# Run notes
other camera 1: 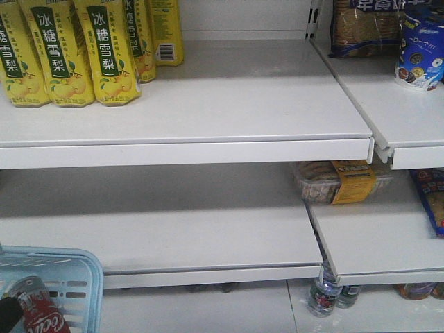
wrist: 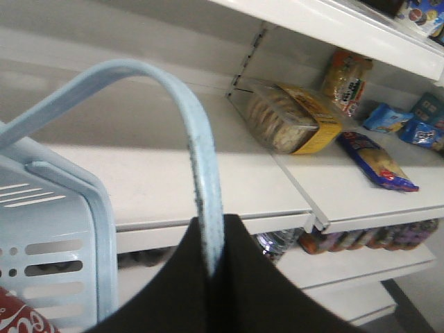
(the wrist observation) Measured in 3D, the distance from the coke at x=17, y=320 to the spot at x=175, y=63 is 53.9cm.
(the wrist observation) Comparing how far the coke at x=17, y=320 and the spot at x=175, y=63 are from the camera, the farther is the spot at x=175, y=63.
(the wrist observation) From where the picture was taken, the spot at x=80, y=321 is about 26.7cm away.
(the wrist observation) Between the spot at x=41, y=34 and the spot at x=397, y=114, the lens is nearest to the spot at x=41, y=34.
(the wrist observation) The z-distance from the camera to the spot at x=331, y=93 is 85.8cm.
